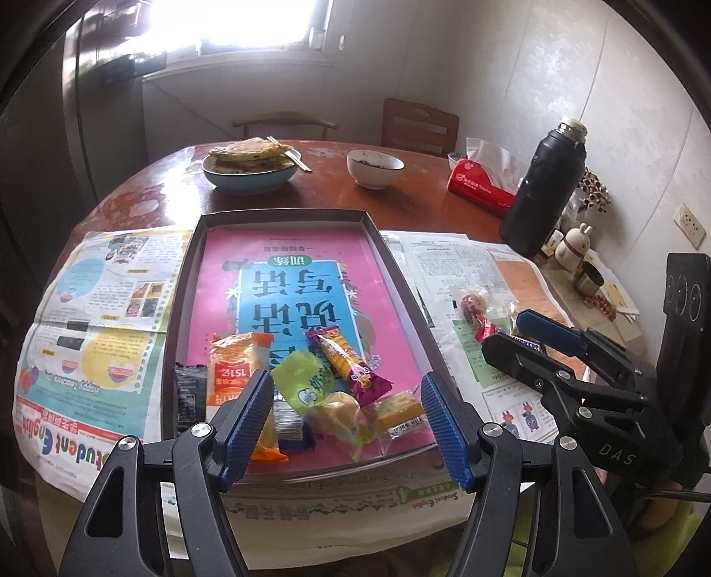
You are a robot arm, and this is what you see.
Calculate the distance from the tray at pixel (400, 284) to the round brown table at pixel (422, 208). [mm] 279 mm
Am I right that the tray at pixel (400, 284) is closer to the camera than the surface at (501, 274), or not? Yes
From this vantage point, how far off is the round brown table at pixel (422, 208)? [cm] 50.0 cm
